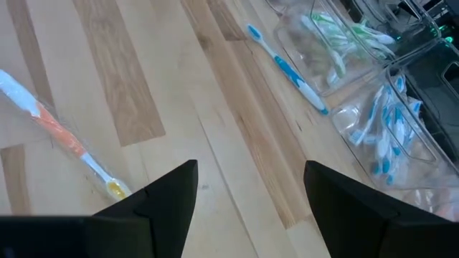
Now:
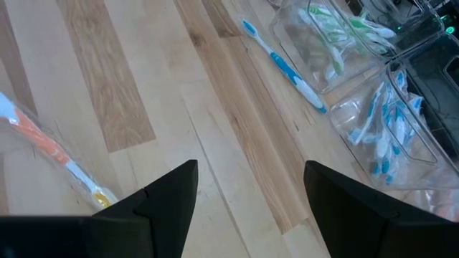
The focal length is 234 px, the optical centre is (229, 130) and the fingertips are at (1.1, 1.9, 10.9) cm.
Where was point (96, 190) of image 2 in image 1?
[110, 180]
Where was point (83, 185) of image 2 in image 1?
[98, 176]
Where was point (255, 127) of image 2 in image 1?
[260, 126]
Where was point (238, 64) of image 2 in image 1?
[243, 67]
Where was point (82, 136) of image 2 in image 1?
[97, 130]
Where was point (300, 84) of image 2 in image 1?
[303, 86]
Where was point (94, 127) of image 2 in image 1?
[107, 122]
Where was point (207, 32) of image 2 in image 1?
[214, 36]
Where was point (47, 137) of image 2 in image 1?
[65, 129]
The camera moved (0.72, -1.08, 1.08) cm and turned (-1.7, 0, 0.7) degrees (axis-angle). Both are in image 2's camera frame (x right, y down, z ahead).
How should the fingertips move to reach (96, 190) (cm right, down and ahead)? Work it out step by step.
In image 1: (110, 180)
Lens distortion: small
Without the rotation = (110, 180) rotated by (1.7, 0, -0.7) degrees = (111, 174)
Disparity in y = 174 - 190 = -16 px
Pixels from centre = 174 - 130 = 44 px
Depth = (focal length * move down - pixels from centre * move ahead) / disparity = (234 * (-1.08) - 44 * 1.08) / (-16) = (-252.72 - 47.52) / (-16) = -300.24 / (-16) = 18.8 cm
Right of the camera = (x - centre x) * depth / focal length = (96 - 229) * 18.8 / 234 = -10.7 cm
Down from the camera = (y - centre y) * depth / focal length = (190 - 130) * 18.8 / 234 = 4.8 cm
Offset = (right, down, depth) - fingertips = (-10.7, 4.8, 18.8) - (1.1, 1.9, 10.9) = (-11.8, 2.9, 7.9) cm
Is that point where the fingertips would close? no
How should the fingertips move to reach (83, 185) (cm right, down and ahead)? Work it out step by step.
In image 1: (98, 176)
Lens distortion: small
Without the rotation = (98, 176) rotated by (1.7, 0, -0.7) degrees = (99, 170)
Disparity in x = 99 - 83 = 16 px
Pixels from centre = 99 - 229 = -130 px
Depth = (focal length * move right - pixels from centre * move ahead) / disparity = (234 * 0.72 - (-130) * 1.08) / 16 = (168.48 - (-140.4)) / 16 = 308.88 / 16 = 19.3 cm
Right of the camera = (x - centre x) * depth / focal length = (83 - 229) * 19.3 / 234 = -12.0 cm
Down from the camera = (y - centre y) * depth / focal length = (185 - 130) * 19.3 / 234 = 4.5 cm
Offset = (right, down, depth) - fingertips = (-12.0, 4.5, 19.3) - (1.1, 1.9, 10.9) = (-13.1, 2.6, 8.4) cm
Is that point where the fingertips would close? no
